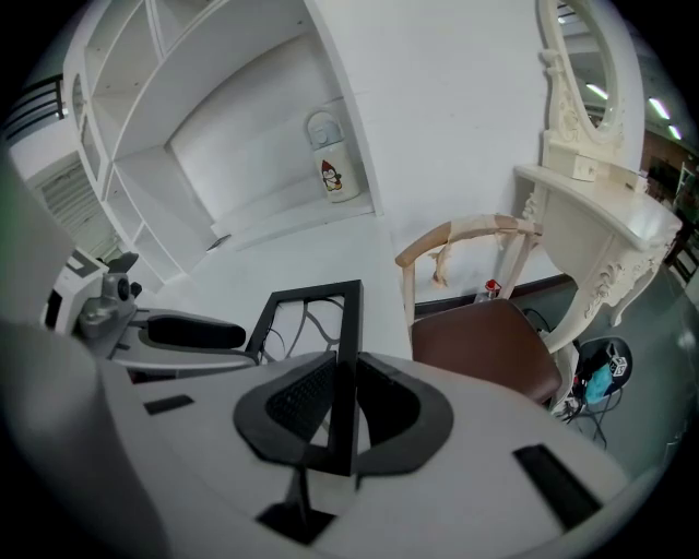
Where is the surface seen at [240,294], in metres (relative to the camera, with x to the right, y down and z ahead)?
(-0.186, 0.031, 0.252)

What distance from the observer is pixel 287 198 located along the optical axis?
1.626ft

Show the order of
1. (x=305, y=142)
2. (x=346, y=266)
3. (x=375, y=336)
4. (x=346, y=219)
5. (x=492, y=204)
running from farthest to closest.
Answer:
(x=492, y=204)
(x=305, y=142)
(x=346, y=219)
(x=346, y=266)
(x=375, y=336)

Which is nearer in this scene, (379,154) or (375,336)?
(375,336)

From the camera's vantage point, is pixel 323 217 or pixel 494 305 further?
pixel 494 305

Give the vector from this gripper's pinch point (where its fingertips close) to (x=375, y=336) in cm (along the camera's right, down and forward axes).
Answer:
(2.9, 0.0, 3.2)

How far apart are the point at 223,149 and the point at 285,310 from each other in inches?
24.94

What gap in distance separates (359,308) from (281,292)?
0.104 metres

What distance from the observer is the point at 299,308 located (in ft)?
0.563

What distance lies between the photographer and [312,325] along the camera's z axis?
15.2cm

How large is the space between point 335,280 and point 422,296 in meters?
0.716

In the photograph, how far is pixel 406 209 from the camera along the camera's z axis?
517 millimetres

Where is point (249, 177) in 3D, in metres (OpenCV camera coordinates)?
(-0.345, -0.340, 0.469)

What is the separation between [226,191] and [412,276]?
708 millimetres

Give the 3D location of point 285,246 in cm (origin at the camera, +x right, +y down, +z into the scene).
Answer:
(-13.3, -6.2, 32.8)

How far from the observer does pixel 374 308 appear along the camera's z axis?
161mm

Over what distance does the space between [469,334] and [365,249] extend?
417 millimetres

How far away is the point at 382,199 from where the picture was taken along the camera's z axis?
505 mm

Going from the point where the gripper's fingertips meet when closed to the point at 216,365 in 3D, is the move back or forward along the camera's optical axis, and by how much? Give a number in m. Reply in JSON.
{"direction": "back", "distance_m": 0.018}

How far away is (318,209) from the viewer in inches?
15.66

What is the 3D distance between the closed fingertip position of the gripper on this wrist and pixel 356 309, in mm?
48

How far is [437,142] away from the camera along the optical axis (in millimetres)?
364

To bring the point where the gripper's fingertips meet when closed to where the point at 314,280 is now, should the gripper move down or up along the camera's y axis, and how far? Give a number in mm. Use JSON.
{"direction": "up", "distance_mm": 47}

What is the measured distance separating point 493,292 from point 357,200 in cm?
69.7

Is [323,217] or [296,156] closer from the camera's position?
[323,217]

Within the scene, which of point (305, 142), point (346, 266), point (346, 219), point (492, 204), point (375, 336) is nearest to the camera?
point (375, 336)

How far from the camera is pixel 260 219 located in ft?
1.803
